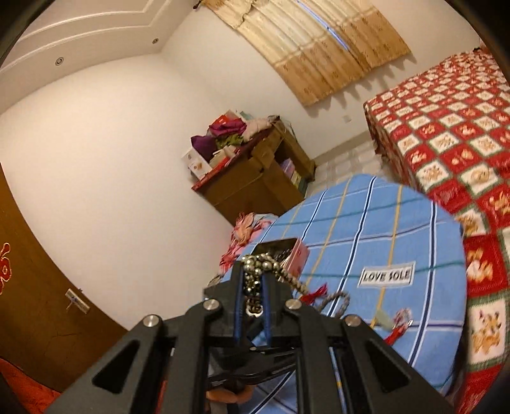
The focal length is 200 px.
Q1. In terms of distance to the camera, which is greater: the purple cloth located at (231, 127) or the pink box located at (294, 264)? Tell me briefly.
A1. The purple cloth, by depth.

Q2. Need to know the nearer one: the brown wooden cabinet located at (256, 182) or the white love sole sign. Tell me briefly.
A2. The nearer one is the white love sole sign.

